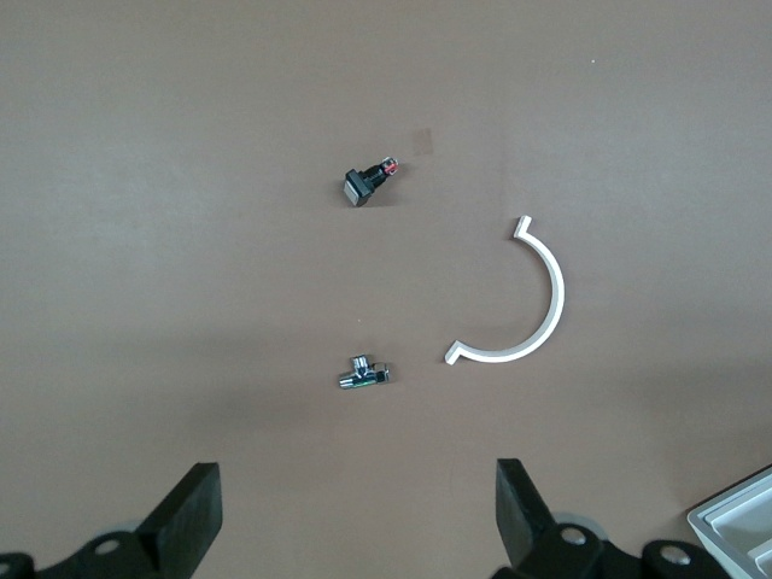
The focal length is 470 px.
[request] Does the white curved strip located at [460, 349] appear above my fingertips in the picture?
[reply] Yes.
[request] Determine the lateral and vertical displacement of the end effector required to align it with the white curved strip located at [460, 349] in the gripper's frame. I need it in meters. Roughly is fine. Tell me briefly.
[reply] It's 0.09 m right and 0.04 m down.
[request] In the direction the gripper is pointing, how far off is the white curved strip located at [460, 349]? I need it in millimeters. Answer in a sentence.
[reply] For the fingertips to be even with the white curved strip located at [460, 349], the arm must advance 386 mm.
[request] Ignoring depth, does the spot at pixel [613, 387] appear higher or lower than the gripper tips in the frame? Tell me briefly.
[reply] The spot at pixel [613, 387] is higher in the frame.
